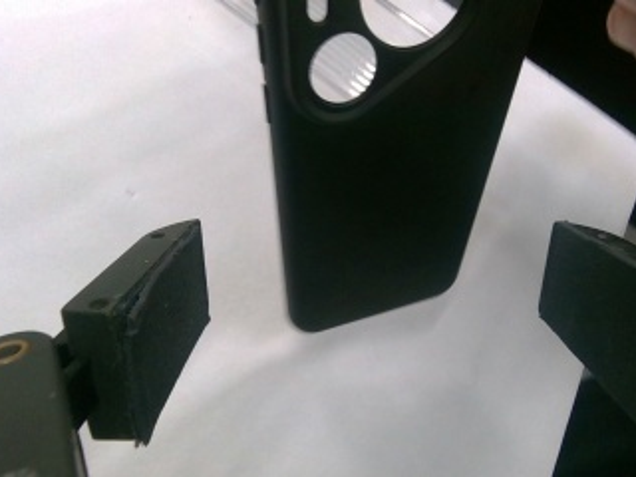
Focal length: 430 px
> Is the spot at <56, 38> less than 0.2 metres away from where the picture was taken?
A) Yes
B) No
B
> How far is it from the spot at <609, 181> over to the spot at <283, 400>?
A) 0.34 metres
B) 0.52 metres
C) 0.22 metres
A
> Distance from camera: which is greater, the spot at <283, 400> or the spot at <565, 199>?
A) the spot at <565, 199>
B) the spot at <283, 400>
A
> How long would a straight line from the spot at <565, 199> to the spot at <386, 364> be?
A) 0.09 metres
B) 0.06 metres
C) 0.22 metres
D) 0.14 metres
C
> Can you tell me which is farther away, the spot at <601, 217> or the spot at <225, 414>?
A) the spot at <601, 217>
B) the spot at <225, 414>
A
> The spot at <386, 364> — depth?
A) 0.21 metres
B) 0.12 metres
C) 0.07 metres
A
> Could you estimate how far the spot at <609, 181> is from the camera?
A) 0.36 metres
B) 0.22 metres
A
